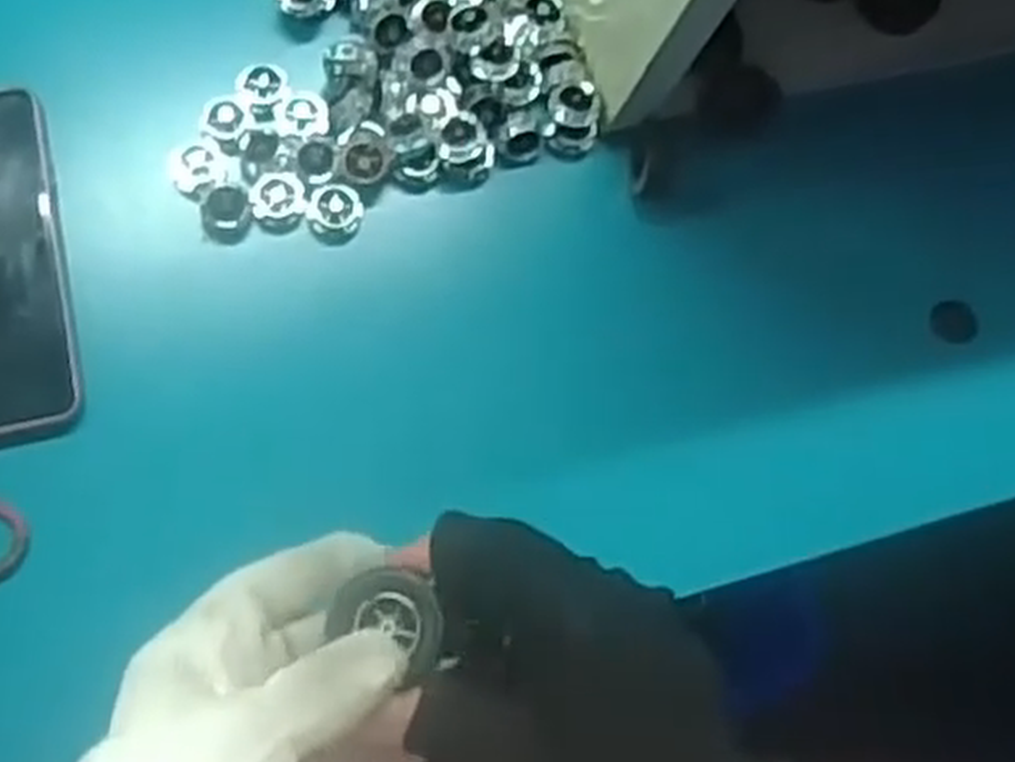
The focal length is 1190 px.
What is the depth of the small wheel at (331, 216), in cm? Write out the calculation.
Edges: (336, 183), (336, 243)
Physical span ~ 3.0 cm
Span in pixels = 243 - 183 = 60 px
Distance from the camera = focal length * physical span / span in pixels = 1190 * 3.0 / 60 = 59.5 cm
